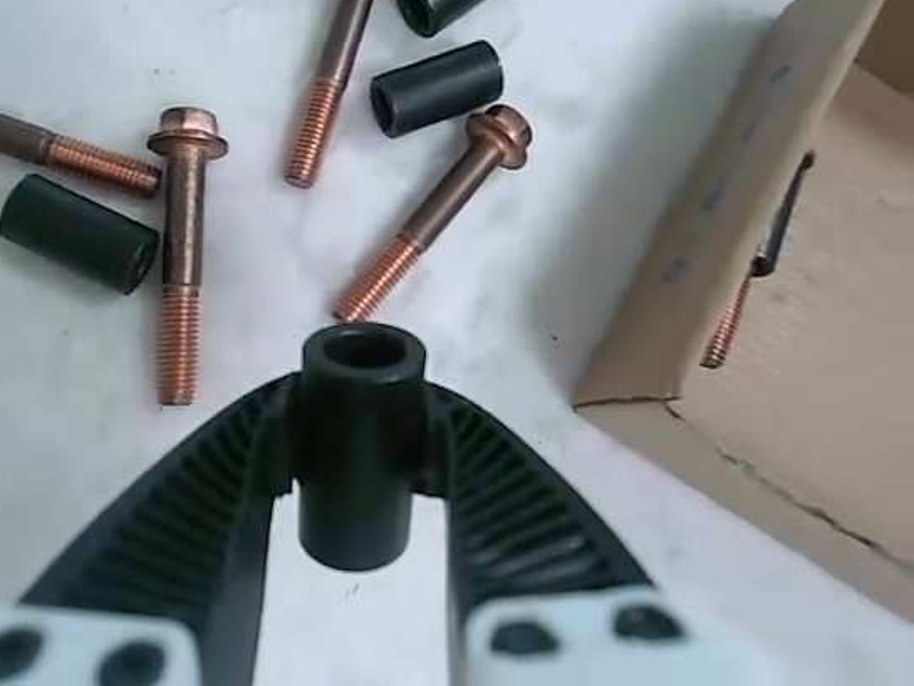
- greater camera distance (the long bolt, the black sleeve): The long bolt
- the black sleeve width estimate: 2.2 centimeters
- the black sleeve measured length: 4.2 centimeters
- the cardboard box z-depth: 19.7 centimeters
